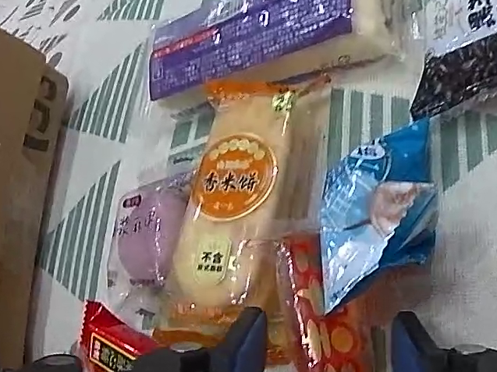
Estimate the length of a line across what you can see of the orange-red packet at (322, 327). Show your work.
True size ≈ 2.0 cm
Opposite edges: (294, 333), (366, 319)
Size in the image = √((366 - 294)² + (333 - 319)²) = 73 px
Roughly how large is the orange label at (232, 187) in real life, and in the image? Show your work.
True size ≈ 3.1 cm
Opposite edges: (218, 222), (253, 135)
Size in the image = √((253 - 218)² + (222 - 135)²) = 94 px
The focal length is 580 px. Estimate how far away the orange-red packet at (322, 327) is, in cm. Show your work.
Depth = focal length · true size / size in the image = 580 · 2.0 / 73 = 15.9 cm
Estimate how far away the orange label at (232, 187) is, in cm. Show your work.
Depth = focal length · true size / size in the image = 580 · 3.1 / 94 = 19.1 cm
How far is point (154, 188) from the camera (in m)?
0.21
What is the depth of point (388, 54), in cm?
20.0
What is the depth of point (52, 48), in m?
0.37
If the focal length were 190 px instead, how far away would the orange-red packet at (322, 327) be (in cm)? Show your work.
Depth = focal length · true size / size in the image = 190 · 2.0 / 73 = 5.2 cm
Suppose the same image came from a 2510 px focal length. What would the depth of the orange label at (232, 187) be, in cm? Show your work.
Depth = focal length · true size / size in the image = 2510 · 3.1 / 94 = 82.8 cm
